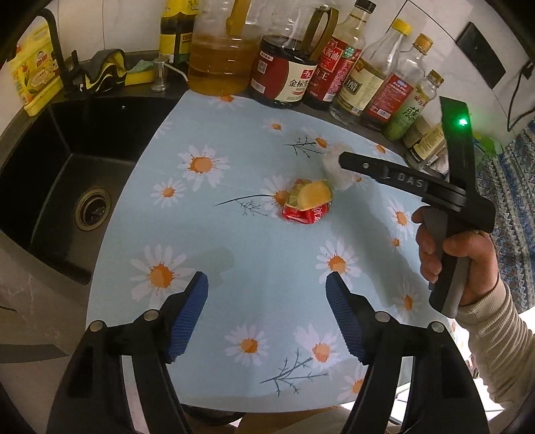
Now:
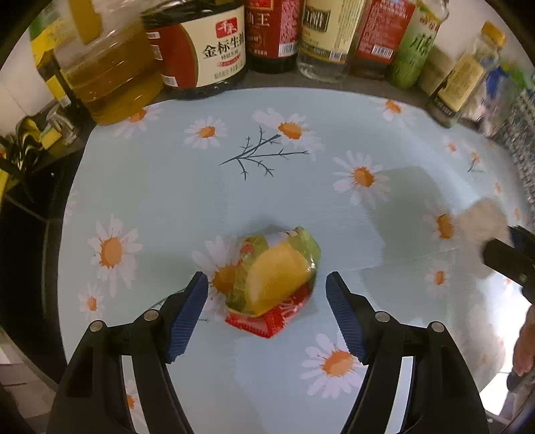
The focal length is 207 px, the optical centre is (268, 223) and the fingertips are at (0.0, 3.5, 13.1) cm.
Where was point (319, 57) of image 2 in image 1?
[345, 107]
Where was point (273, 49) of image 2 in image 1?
[322, 94]
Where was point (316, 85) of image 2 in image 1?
[337, 123]
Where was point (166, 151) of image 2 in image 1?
[250, 127]
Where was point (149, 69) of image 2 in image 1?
[243, 75]
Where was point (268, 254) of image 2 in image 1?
[312, 184]
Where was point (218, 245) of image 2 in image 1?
[279, 179]
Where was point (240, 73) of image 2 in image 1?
[298, 102]
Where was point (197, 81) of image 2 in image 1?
[277, 96]
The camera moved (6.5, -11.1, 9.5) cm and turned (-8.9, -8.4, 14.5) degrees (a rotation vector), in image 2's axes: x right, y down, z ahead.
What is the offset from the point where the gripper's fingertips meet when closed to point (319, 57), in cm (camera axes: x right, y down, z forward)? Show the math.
Same point in image 1: (345, 107)
Lens distortion: too large to triangulate
Estimated depth ≈ 16.1 cm
Right of the camera ≈ 5.3 cm
Down from the camera ≈ -17.5 cm
From the fingertips = (right, down, depth) - fingertips = (5.3, -17.5, 16.1) - (0.0, 3.5, 13.1) = (5.3, -21.0, 3.0) cm
Would the fingertips close on that exact spot? no
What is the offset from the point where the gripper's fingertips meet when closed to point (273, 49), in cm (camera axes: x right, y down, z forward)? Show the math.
Same point in image 1: (322, 94)
Lens distortion: too large to triangulate
Estimated depth ≈ 16.4 cm
Right of the camera ≈ 0.6 cm
Down from the camera ≈ -18.7 cm
From the fingertips = (right, down, depth) - fingertips = (0.6, -18.7, 16.4) - (0.0, 3.5, 13.1) = (0.6, -22.2, 3.3) cm
Would the fingertips close on that exact spot? no
